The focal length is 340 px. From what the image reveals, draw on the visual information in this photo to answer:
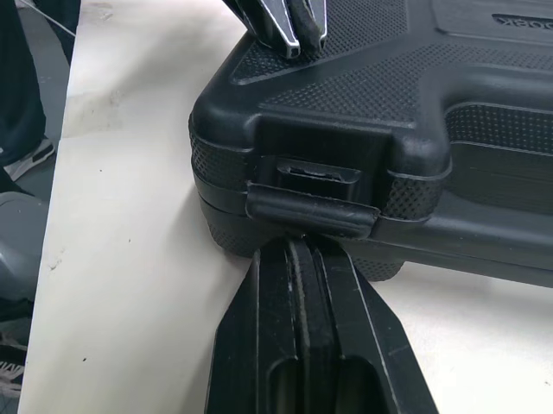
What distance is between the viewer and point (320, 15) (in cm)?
9.7

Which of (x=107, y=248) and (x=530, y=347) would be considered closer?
(x=530, y=347)

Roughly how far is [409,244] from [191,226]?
0.265ft

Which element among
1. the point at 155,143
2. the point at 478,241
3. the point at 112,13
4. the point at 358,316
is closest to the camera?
the point at 358,316

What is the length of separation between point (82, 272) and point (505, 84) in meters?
0.15

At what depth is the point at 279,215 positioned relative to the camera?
8.3 cm

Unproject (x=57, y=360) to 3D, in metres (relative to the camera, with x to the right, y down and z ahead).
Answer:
(-0.064, 0.045, 0.098)

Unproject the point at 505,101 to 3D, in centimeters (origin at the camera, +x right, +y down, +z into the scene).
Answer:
(6.9, -3.2, 9.9)

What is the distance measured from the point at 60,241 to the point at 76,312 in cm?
3.3

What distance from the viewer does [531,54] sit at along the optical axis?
0.11 m

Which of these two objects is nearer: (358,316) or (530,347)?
(358,316)

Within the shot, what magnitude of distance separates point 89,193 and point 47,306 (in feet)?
0.17

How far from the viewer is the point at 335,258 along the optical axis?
7.6 centimetres

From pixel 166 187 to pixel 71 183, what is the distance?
44mm

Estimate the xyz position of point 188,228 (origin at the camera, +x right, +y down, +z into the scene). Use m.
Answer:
(-0.034, 0.007, 0.131)

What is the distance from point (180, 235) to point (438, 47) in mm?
112

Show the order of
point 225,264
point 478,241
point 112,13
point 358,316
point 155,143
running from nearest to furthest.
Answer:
point 358,316 < point 478,241 < point 225,264 < point 155,143 < point 112,13

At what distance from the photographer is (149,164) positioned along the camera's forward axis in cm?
15.8

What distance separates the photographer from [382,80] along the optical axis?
9.1 cm

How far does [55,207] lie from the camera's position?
0.457 ft

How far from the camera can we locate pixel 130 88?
207 millimetres

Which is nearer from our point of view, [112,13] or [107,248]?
[107,248]

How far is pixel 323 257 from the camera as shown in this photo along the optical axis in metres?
0.08
